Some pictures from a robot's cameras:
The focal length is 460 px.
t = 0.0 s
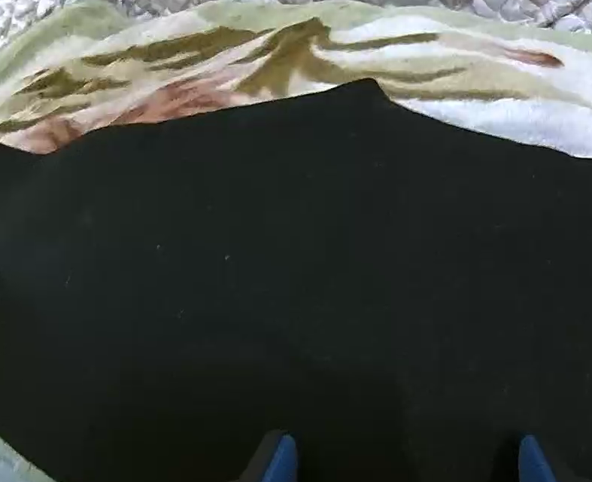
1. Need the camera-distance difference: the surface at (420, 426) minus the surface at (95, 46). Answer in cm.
-30.7
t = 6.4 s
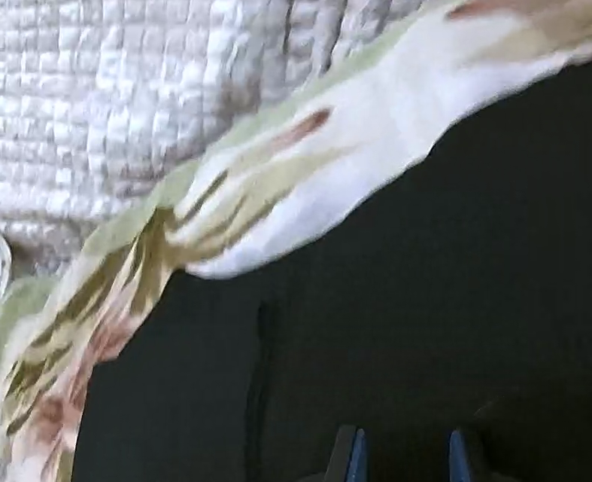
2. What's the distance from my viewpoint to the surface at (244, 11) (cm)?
44.7
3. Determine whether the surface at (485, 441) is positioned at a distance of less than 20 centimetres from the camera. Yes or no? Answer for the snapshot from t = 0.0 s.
yes
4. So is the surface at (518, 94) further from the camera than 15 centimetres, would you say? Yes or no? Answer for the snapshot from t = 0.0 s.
yes
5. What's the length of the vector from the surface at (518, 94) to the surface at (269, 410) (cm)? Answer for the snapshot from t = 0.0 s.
23.0
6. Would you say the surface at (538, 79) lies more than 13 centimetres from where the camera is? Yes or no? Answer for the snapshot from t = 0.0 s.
yes
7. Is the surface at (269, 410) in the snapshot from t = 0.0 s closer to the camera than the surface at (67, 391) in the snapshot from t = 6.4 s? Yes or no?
yes
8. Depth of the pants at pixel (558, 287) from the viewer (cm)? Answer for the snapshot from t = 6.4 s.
11.5
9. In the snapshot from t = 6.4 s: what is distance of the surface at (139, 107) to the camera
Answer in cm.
53.9
